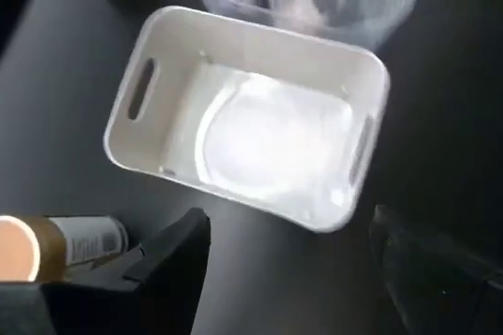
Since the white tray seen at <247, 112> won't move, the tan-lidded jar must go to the right in the image to meet it.
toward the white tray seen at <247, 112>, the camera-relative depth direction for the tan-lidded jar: farther
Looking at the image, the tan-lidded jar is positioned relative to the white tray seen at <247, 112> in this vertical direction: down.
